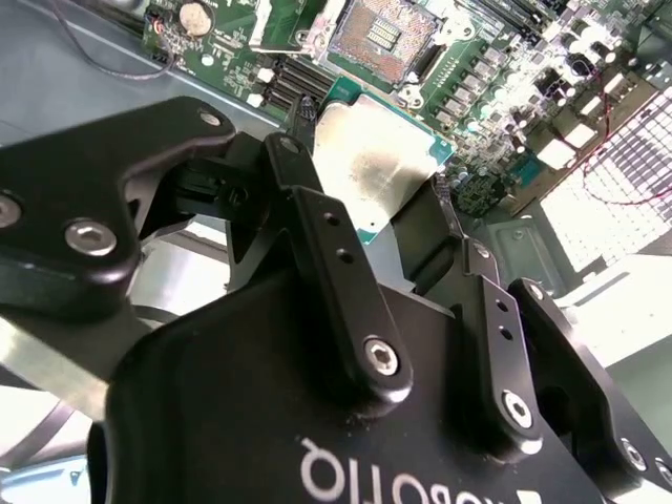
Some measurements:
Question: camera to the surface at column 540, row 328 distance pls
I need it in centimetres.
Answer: 11.3 centimetres from the camera.

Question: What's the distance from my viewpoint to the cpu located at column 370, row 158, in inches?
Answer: Depth: 5.9 inches.

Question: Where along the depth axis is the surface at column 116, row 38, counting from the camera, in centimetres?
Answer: Looks like 28.3 centimetres.

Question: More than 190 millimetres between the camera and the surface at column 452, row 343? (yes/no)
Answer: No

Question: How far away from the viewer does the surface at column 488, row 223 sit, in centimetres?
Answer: It's about 35.8 centimetres away.

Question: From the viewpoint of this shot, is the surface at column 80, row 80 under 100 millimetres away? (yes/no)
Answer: No

